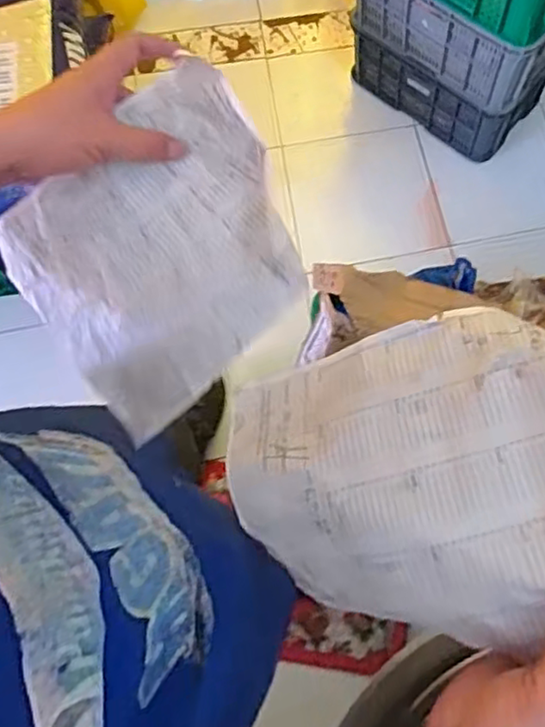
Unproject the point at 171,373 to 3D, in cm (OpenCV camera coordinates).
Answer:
(-7.2, -0.4, 52.1)

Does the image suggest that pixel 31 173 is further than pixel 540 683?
Yes

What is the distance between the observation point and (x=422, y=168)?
1588 mm

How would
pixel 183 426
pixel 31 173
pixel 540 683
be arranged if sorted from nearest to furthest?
1. pixel 540 683
2. pixel 31 173
3. pixel 183 426

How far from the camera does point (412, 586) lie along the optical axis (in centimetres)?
40.3

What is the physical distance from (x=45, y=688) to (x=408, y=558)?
184mm

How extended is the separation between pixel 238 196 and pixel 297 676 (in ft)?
3.73

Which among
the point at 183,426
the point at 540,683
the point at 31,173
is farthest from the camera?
the point at 183,426

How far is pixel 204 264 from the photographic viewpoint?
491mm

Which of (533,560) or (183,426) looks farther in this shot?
(183,426)

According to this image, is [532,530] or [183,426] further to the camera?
[183,426]

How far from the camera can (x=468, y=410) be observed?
0.38 metres

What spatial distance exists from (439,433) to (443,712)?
138mm

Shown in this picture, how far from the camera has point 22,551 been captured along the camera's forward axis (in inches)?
14.13

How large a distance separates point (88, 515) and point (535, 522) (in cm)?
25.9

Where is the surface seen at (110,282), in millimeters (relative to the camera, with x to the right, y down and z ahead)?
(-120, -72, 508)

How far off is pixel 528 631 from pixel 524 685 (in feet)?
0.11

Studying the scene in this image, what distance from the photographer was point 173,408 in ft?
1.73

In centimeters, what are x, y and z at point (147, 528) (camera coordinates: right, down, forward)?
(-7.3, 9.2, 46.5)

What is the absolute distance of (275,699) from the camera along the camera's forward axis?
1.39 meters

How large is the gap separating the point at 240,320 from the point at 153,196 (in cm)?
11.9

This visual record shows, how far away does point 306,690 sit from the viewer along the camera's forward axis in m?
1.37

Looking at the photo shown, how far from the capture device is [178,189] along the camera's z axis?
496 mm
